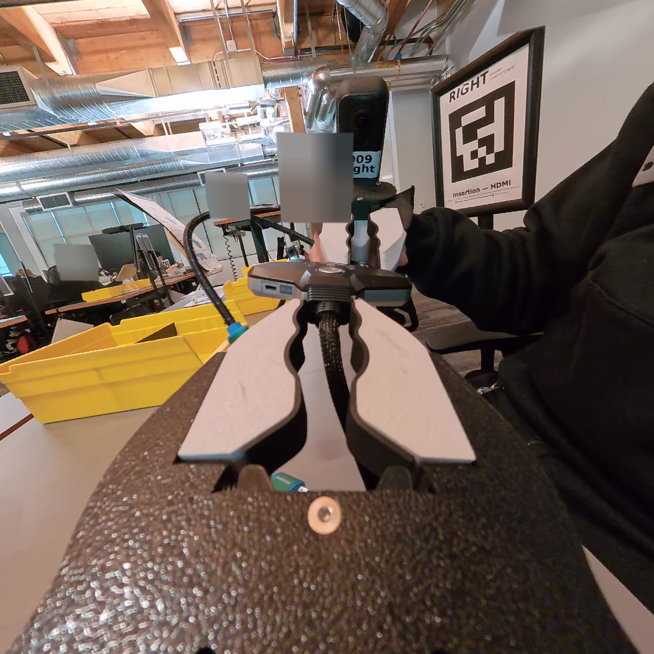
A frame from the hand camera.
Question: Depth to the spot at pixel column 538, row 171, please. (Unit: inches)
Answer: Around 98.4 in.

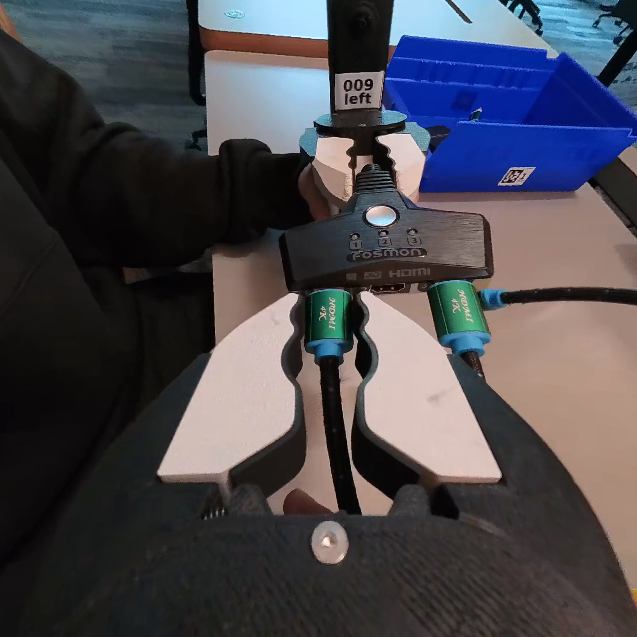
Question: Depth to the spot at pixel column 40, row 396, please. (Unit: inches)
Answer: Around 8.6 in.

